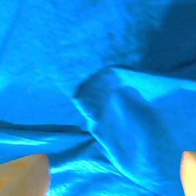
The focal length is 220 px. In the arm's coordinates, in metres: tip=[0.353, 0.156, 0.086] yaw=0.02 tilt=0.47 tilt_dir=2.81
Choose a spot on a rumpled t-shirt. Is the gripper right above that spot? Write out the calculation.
Rumpled t-shirt: pixel (100, 31)
Where the gripper would land: (154, 109)
Gap right in the image ≈ -0.042 m
Gap up in the image ≈ 0.051 m
Image right, in the arm's axes = (cos(yaw), sin(yaw)) = (cos(0.02), sin(0.02)) = (1.000, 0.020)
Image up, in the arm's axes = (-sin(yaw), cos(yaw)) = (-0.020, 1.000)
Move = gap right · image right + gap up · image up = -0.042 · (1.000, 0.020) + 0.051 · (-0.020, 1.000) = (-0.043, 0.050) m
Target = tip + move = (0.353, 0.156) + (-0.043, 0.050) = (0.310, 0.206) m
Distance to move = √((-0.043)² + 0.050²) = 0.066 m
Lined up (within 0.02 m)? 0.066 ≥ 0.02, so no
